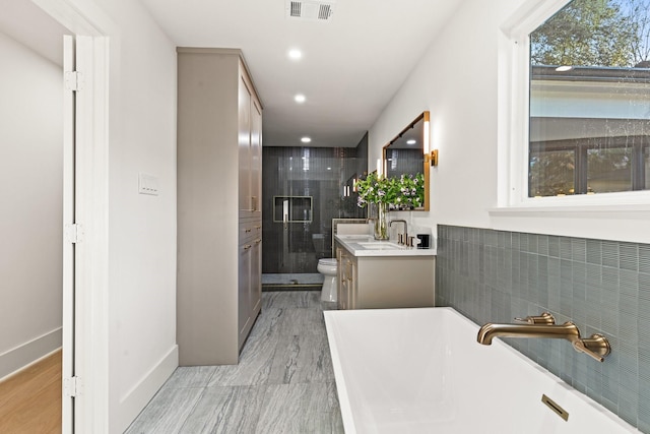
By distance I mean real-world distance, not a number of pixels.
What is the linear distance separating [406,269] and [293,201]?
3356 millimetres

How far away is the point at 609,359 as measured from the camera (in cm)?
106

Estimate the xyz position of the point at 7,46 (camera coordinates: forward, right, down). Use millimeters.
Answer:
(2328, -2207, -1186)

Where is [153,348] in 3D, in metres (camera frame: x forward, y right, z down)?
(2.17, -1.11, 0.85)

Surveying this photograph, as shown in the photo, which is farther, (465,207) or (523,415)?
(465,207)

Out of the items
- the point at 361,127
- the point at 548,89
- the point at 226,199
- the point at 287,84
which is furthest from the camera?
the point at 361,127

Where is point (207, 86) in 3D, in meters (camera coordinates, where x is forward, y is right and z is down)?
(2.57, -0.90, -1.00)

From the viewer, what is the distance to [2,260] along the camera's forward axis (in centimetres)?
232

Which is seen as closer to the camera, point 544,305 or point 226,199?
point 544,305

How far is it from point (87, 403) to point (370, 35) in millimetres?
2714

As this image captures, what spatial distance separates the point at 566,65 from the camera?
1.35 meters

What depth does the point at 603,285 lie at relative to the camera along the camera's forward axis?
42.7 inches

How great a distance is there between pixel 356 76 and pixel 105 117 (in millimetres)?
2081

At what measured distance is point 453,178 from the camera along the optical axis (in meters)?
2.15

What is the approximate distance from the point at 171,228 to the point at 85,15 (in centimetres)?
136

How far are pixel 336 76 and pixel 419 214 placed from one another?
144cm

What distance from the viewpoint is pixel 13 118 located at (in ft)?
7.84

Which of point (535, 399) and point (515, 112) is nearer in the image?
point (535, 399)

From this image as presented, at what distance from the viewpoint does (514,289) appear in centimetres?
154

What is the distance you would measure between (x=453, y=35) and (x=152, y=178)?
210cm

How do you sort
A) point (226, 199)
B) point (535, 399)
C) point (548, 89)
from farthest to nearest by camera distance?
point (226, 199) → point (548, 89) → point (535, 399)

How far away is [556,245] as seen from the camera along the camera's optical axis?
1277mm

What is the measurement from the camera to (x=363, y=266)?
2.32 metres
